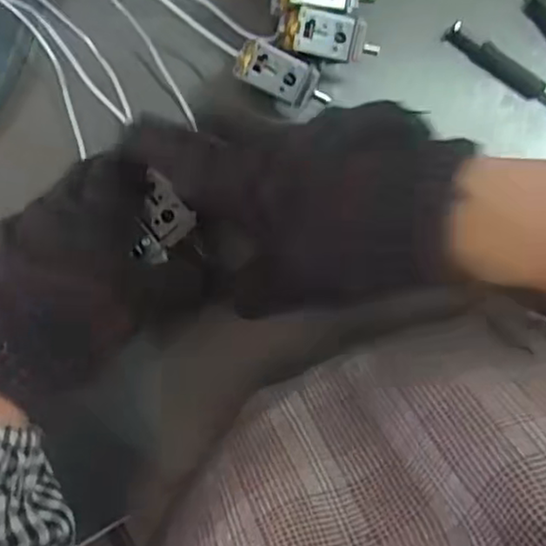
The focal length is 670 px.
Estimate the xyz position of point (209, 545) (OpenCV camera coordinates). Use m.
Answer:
(-0.024, 0.104, 0.259)

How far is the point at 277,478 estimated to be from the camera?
10.40 inches

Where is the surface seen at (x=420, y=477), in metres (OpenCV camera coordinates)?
(0.054, 0.075, 0.248)

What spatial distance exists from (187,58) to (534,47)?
0.214 meters

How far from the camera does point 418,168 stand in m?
0.254

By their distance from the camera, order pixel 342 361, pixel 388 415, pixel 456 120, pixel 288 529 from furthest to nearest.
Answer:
pixel 456 120 → pixel 342 361 → pixel 388 415 → pixel 288 529

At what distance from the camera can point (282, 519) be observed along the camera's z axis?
248 millimetres

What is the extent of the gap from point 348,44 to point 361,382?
0.179 m

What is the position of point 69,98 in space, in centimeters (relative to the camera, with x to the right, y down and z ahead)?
(-12.0, -10.3, 39.1)

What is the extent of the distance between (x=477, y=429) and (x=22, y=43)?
35.0 cm

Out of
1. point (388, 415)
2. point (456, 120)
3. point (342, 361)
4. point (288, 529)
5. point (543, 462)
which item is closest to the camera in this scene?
point (543, 462)

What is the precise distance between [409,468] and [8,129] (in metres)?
0.316

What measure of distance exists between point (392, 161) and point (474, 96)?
0.174 meters

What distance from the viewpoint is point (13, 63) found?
41.4 cm

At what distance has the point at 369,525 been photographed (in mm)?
250

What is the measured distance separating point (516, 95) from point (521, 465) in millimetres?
257

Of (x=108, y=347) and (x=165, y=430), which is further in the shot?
(x=165, y=430)

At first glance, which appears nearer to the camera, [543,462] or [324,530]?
[543,462]

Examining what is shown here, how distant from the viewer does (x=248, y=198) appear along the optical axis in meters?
0.281

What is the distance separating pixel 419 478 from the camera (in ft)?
0.815

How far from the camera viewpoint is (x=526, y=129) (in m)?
0.399

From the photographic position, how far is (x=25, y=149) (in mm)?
411

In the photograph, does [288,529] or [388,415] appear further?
[388,415]
